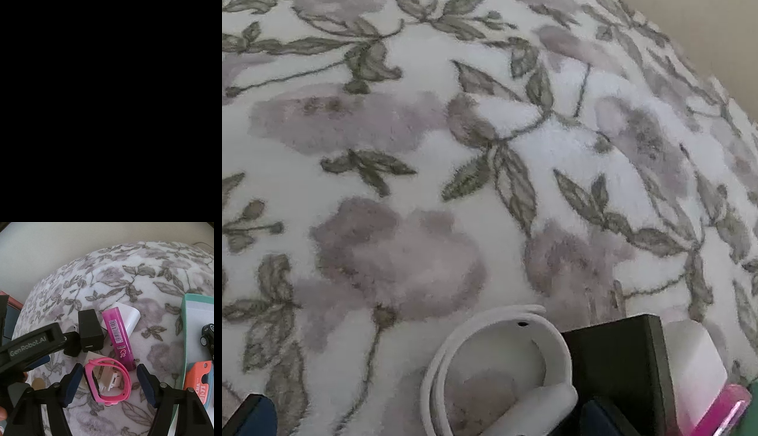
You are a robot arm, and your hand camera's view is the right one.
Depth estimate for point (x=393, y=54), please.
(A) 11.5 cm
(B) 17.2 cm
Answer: B
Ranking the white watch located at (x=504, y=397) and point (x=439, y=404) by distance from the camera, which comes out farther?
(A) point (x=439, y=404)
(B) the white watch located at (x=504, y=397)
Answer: B
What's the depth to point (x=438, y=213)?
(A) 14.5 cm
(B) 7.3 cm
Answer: A
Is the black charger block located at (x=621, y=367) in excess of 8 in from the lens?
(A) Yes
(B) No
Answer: B
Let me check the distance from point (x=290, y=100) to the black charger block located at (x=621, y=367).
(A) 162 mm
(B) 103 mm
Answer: A
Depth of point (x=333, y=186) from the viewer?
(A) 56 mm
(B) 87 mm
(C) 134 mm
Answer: C
